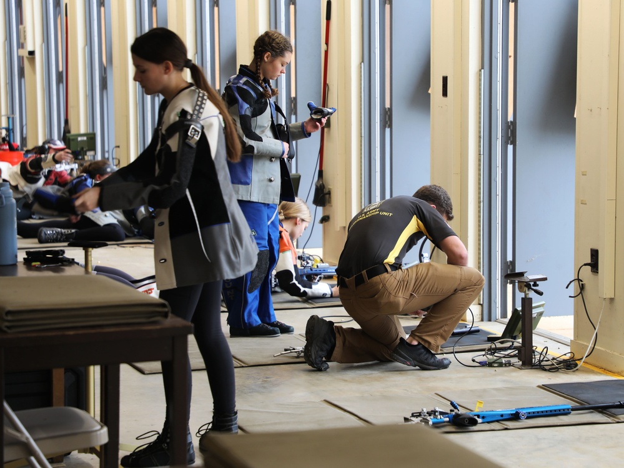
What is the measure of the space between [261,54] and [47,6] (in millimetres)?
27191

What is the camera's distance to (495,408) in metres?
6.43

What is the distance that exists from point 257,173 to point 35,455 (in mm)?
5041

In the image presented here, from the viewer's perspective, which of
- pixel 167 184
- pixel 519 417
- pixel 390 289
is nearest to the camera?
pixel 167 184

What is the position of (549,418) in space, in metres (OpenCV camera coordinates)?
(0.85, 0.66, 6.20)

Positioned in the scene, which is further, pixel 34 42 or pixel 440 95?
pixel 34 42

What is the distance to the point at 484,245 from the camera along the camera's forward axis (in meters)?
10.4

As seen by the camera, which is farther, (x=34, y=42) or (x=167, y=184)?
(x=34, y=42)

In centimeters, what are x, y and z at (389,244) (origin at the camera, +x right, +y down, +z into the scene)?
(34, 5, 769)

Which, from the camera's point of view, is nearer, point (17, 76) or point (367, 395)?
point (367, 395)

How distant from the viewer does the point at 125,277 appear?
9156 mm

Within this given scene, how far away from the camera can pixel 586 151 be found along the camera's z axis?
7.91 metres

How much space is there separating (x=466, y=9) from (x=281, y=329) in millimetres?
2313

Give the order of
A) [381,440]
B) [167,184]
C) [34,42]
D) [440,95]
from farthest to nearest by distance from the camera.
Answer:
[34,42], [440,95], [167,184], [381,440]

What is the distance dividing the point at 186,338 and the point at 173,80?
5.70ft

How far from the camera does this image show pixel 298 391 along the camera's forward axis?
704cm

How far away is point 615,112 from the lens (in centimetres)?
748

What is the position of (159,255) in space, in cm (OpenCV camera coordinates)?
(-43, 6, 485)

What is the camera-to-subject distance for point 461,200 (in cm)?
1045

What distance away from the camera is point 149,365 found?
785 cm

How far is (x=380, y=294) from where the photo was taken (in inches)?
301

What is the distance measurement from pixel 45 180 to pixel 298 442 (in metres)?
19.2

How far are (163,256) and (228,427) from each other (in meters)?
0.63
